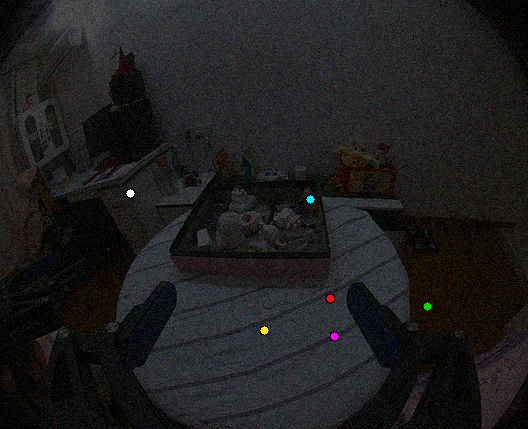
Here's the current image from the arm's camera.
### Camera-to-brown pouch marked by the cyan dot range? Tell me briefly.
Estimated at 0.444 metres.

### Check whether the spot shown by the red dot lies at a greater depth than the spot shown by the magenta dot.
Yes

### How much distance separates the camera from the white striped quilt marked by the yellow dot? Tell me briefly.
Roughly 0.259 metres.

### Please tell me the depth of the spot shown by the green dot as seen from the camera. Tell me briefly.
Somewhere near 0.810 metres.

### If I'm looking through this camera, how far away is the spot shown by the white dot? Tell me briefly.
It's about 0.953 metres away.

